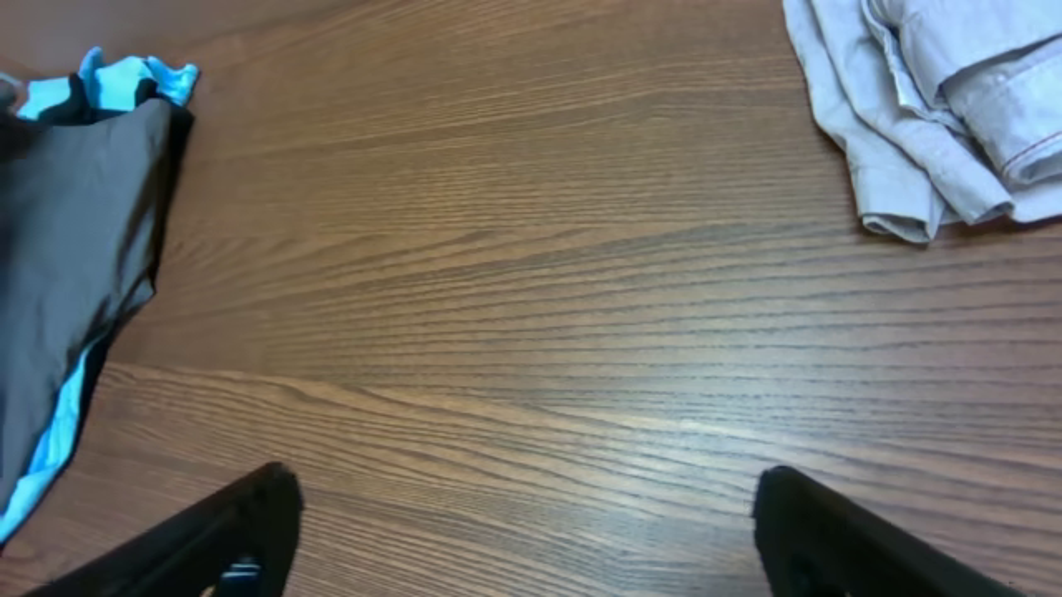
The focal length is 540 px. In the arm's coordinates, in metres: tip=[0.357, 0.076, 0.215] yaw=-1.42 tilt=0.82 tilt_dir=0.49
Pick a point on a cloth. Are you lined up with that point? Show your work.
Cloth: pixel (872, 80)
Spot straight below the gripper: (667, 487)
Offset right in the picture: about 0.133 m
Offset up in the picture: about 0.216 m
Picture right, in the arm's axes = (cos(yaw), sin(yaw)) = (cos(-1.42), sin(-1.42)) = (0.150, -0.989)
Picture up, in the arm's axes = (-sin(yaw), cos(yaw)) = (0.989, 0.150)
Move = offset right * picture right + offset up * picture up = 0.133 * (0.150, -0.989) + 0.216 * (0.989, 0.150) = (0.234, -0.099) m
New position = tip + move = (0.357, 0.076) + (0.234, -0.099) = (0.591, -0.023) m
Distance to move = sqrt(0.234^2 + (-0.099)^2) = 0.254 m
Lined up (within 0.02 m)? 0.254 >= 0.02, so no
